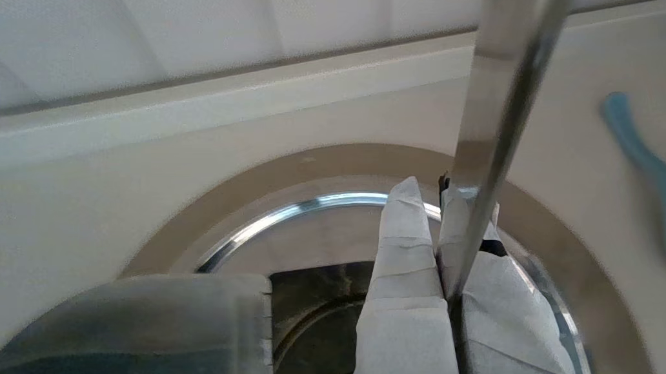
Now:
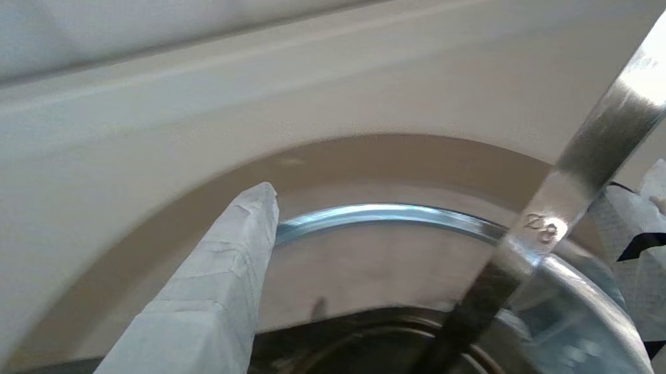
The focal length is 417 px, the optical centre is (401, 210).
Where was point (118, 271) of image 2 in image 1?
[187, 225]
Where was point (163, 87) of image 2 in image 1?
[221, 101]
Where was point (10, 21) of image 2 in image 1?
[125, 53]
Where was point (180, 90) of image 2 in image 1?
[232, 104]
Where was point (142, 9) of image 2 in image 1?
[211, 47]
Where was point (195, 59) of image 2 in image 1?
[245, 84]
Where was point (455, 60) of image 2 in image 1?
[429, 94]
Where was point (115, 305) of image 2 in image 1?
[186, 248]
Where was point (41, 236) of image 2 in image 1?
[133, 200]
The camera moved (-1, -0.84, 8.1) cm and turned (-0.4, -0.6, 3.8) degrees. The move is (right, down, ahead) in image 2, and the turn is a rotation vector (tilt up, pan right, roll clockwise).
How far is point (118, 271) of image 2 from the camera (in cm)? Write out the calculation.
In image 1: (187, 225)
Lens distortion: small
With the camera's turn undone = (187, 225) rotated by (0.4, 0.6, -3.8) degrees = (194, 236)
Shift in x = 194 − 118 = 76 px
Pixels from centre = 194 − 401 = -207 px
Depth = (focal length × move right − pixels from centre × move ahead) ÷ shift = (417 × (-1) − (-207) × 8.1) ÷ 76 = (-417 − (-1676.7)) ÷ 76 = 1259.7 ÷ 76 = 16.6 cm
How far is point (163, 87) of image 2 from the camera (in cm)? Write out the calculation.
In image 1: (221, 101)
Lens distortion: small
With the camera's turn undone = (221, 101) rotated by (0.4, 0.6, -3.8) degrees = (219, 110)
Shift in x = 219 − 163 = 56 px
Pixels from centre = 219 − 401 = -182 px
Depth = (focal length × move right − pixels from centre × move ahead) ÷ shift = (417 × (-1) − (-182) × 8.1) ÷ 56 = (-417 − (-1474.2)) ÷ 56 = 1057.2 ÷ 56 = 18.9 cm
